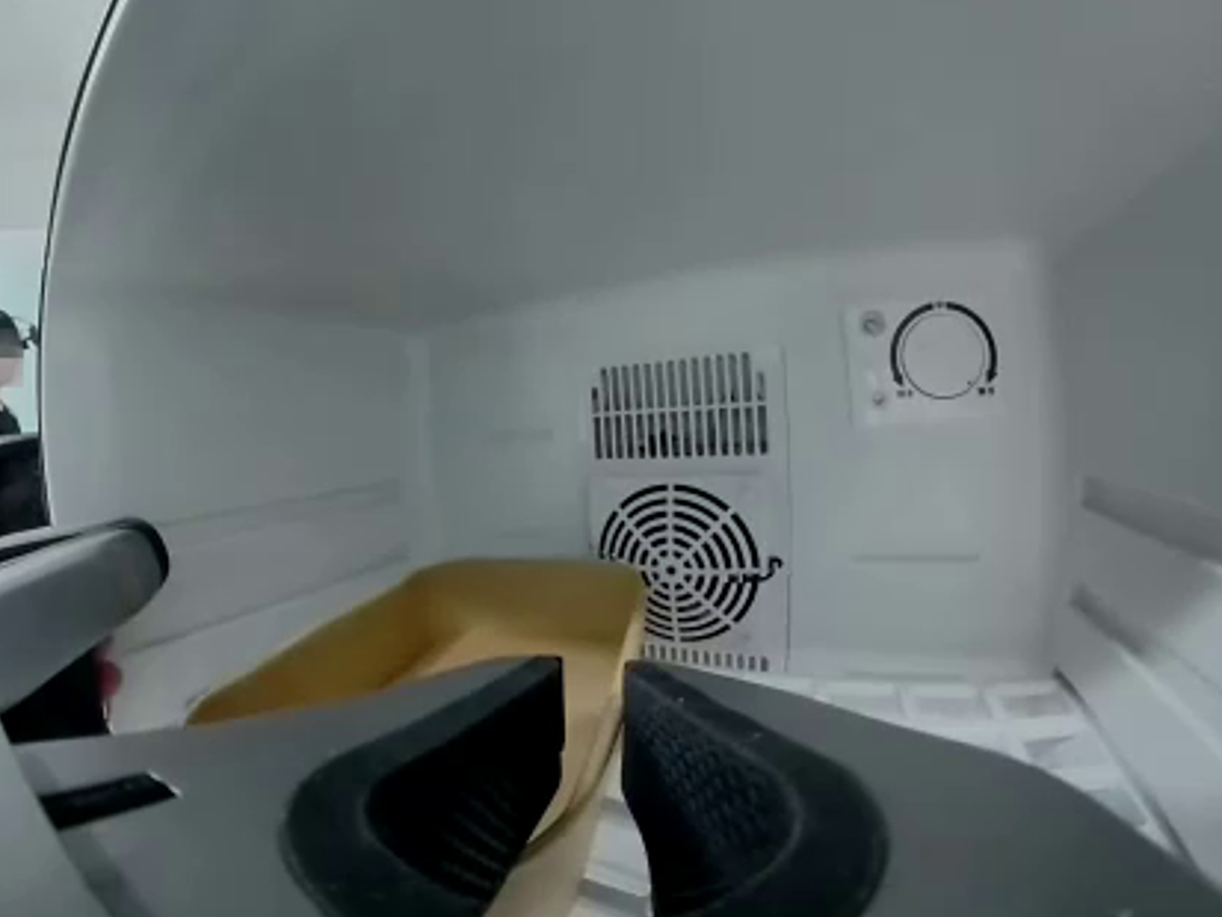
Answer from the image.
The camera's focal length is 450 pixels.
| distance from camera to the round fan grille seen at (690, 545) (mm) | 217 |
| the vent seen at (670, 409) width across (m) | 0.047 |
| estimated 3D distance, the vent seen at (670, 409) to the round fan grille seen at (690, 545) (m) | 0.068 |
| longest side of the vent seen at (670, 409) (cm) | 8.9 |
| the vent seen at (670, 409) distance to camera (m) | 0.215 |
